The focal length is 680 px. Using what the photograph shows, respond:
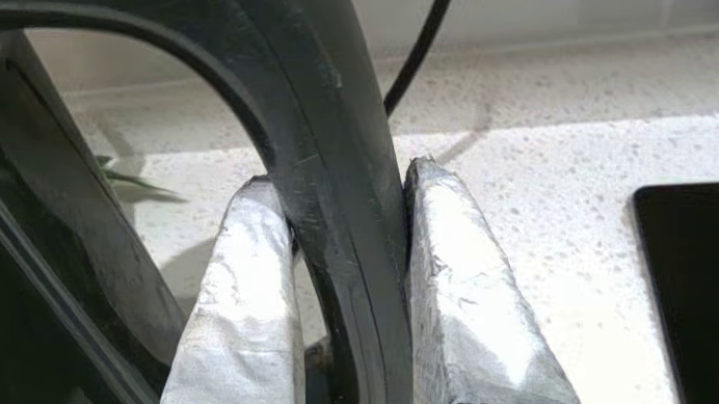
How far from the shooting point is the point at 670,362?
29.1 cm

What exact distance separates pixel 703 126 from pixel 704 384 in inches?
6.07

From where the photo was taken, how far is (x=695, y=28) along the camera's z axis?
14.93 inches

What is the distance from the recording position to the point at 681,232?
1.080 feet

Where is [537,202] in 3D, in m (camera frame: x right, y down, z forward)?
(0.090, 0.000, 0.359)

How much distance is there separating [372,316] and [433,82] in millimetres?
285

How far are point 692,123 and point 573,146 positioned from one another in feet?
0.201

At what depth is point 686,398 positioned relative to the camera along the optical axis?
27.5 centimetres

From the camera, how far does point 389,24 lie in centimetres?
35.3

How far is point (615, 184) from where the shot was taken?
0.358m

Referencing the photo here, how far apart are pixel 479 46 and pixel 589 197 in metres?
0.103

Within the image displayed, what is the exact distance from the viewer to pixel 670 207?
0.341m

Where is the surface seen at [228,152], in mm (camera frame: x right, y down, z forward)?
(-87, -32, 438)

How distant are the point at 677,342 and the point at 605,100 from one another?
14.7cm

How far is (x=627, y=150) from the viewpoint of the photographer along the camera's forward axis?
37.3 centimetres

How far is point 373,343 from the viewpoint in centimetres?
13.1

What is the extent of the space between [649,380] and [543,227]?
3.50 inches

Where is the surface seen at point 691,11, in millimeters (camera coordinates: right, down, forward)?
(170, -98, 374)
